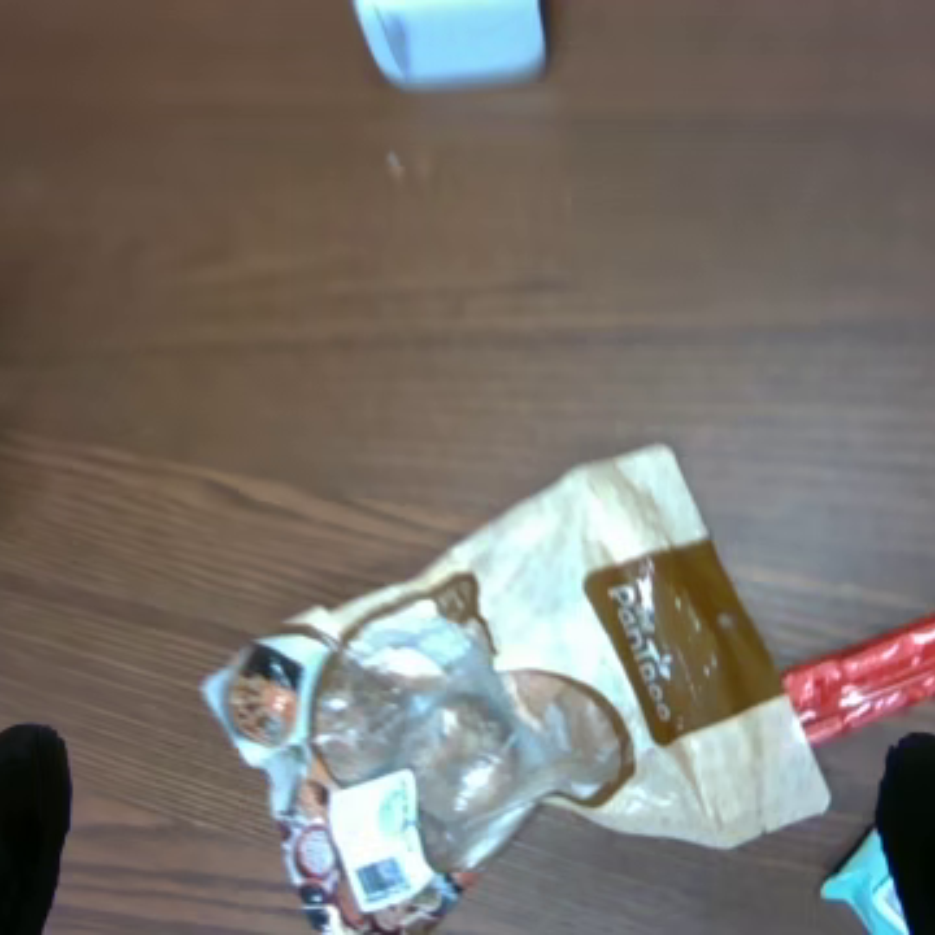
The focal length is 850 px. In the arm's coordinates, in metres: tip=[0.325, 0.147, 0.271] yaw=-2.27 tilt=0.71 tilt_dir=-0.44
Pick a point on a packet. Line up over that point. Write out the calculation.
Packet: at (554, 673)
Where the gripper would land: (617, 709)
Offset right in the picture ≈ -0.024 m
Offset up in the picture ≈ 0.013 m
Picture right, in the arm's axes = (cos(yaw), sin(yaw)) = (cos(-2.27), sin(-2.27)) = (-0.644, -0.765)
Picture up, in the arm's axes = (-sin(yaw), cos(yaw)) = (0.765, -0.644)
Move = offset right × picture right + offset up × picture up = -0.024 × (-0.644, -0.765) + 0.013 × (0.765, -0.644) = (0.025, 0.010) m
Goal = tip + move = (0.325, 0.147) + (0.025, 0.010) = (0.350, 0.157) m
Distance to move = √(0.025² + 0.010²) = 0.027 m
Already lined up (within 0.02 m)? 0.027 ≥ 0.02, so no
